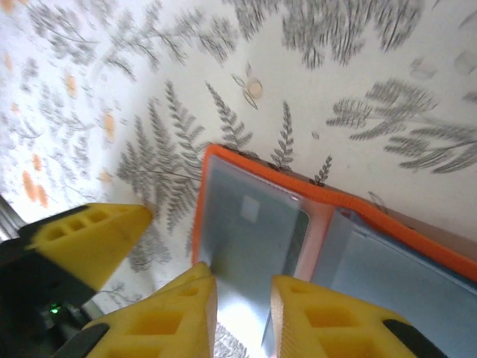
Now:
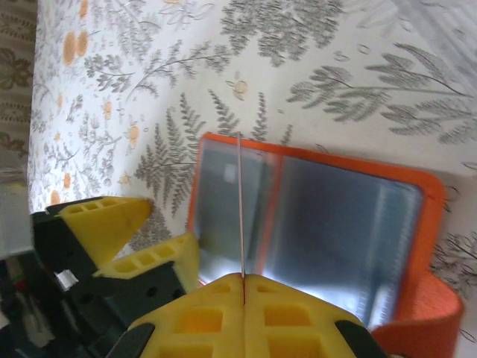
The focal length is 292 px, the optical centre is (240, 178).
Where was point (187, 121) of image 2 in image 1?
[178, 122]
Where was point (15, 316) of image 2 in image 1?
out of view
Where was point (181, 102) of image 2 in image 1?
[168, 94]
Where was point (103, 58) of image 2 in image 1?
[54, 13]
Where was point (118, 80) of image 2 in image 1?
[80, 49]
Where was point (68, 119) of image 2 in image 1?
[23, 88]
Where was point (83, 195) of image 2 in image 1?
[59, 184]
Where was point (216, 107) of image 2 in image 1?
[218, 110]
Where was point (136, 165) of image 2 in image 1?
[116, 164]
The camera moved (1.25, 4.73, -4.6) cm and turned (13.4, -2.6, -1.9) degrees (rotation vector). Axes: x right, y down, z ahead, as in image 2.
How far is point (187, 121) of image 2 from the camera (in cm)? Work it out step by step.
In image 1: (178, 122)
Lens distortion: small
Without the rotation = (178, 122) rotated by (-13.4, 2.6, 1.9) degrees = (193, 189)
Disparity in y = 189 - 121 = 68 px
Pixels from centre = 189 - 178 = 11 px
Depth = (focal length · move down - pixels from centre · move ahead) / disparity = (292 · 4.73 - 11 · (-4.6)) / 68 = (1381.16 - (-50.6)) / 68 = 1431.76 / 68 = 21.1 cm
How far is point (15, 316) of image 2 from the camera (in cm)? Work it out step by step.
In image 1: out of view, so can't triangulate
Depth ≈ 13.7 cm
